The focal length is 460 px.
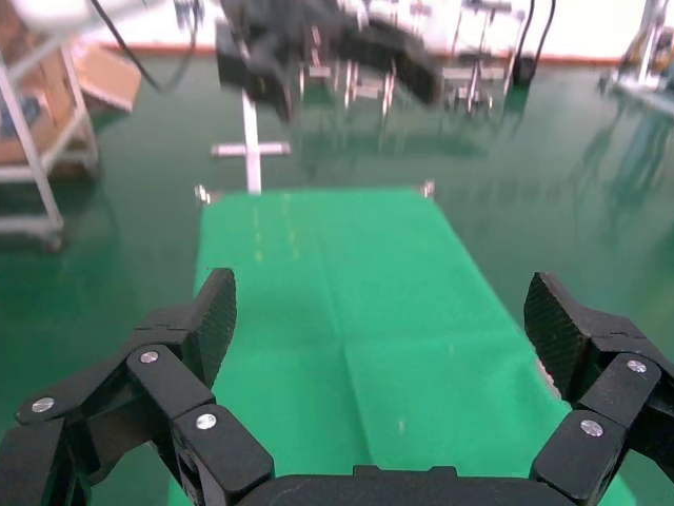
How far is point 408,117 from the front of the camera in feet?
10.230

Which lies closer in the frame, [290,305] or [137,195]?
[290,305]

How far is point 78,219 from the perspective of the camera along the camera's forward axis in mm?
1929

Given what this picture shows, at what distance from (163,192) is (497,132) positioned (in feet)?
6.696

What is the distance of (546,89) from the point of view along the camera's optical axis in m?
3.475

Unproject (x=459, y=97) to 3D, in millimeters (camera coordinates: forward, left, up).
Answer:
(3389, -915, 1155)

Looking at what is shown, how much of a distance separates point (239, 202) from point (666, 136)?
2906 millimetres

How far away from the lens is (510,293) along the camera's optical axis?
178.8cm

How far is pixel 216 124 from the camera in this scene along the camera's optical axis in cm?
264.8

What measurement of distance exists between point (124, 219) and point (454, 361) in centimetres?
163.1

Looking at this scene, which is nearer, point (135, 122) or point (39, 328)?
point (39, 328)

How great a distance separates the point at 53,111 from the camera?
6.059 ft

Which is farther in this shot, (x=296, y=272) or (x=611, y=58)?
(x=611, y=58)

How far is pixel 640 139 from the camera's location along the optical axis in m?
2.767

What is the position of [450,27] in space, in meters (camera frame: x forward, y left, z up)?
(3.298, -0.822, 1.628)

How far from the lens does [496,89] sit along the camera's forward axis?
3.486m

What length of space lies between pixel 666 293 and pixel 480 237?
0.756m

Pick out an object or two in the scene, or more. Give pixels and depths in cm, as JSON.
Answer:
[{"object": "cloth", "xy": [348, 305], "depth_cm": 82.9}]
